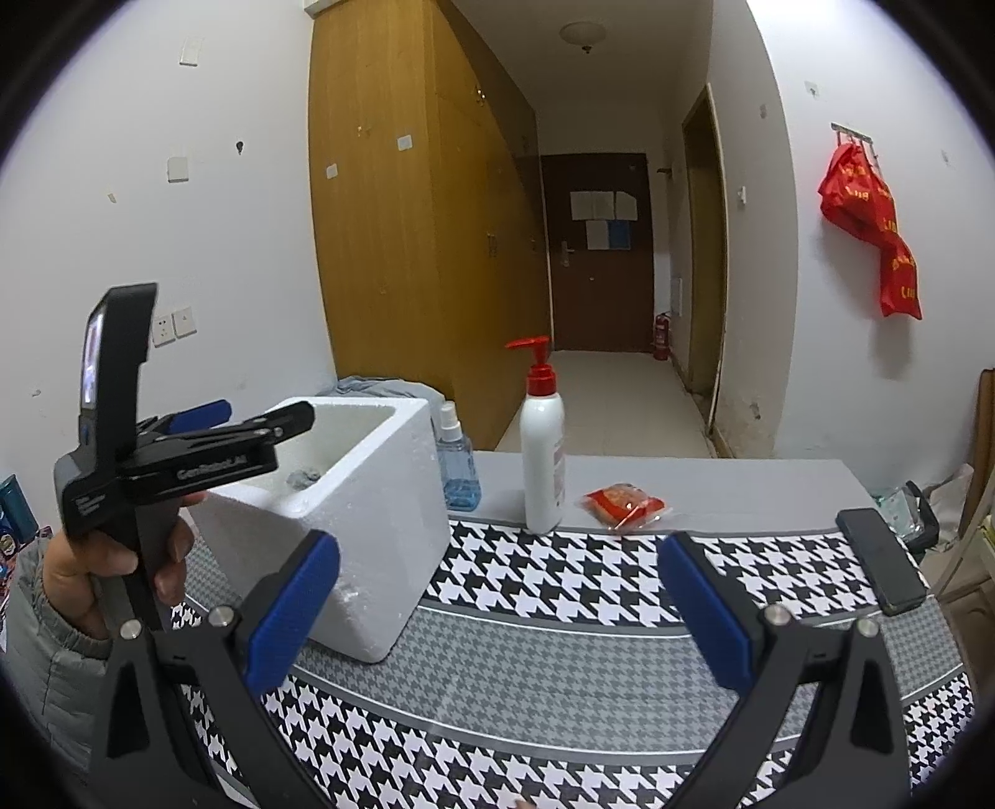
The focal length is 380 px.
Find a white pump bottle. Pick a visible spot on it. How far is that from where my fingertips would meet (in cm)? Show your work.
Where the fingertips would meet: at (501, 528), depth ≈ 12.9 cm
White pump bottle: at (543, 461), depth ≈ 35.7 cm
Forward = object depth − fingertip depth = 35.7 − 12.9 = 22.8 cm
Right of the fingertips ≈ 4.1 cm
Down from the fingertips ≈ -0.1 cm
Total distance = √(forward² + right² + down²) = √(22.8² + 4.1² + (-0.1)²) = 23.2 cm
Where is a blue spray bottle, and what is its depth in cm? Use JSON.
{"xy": [459, 464], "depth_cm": 43.0}
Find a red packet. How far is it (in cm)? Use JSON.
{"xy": [625, 505], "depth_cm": 38.6}
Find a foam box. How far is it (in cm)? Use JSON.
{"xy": [374, 498], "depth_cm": 25.2}
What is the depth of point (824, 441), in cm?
105.7
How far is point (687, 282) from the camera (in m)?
2.551
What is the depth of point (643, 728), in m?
0.186
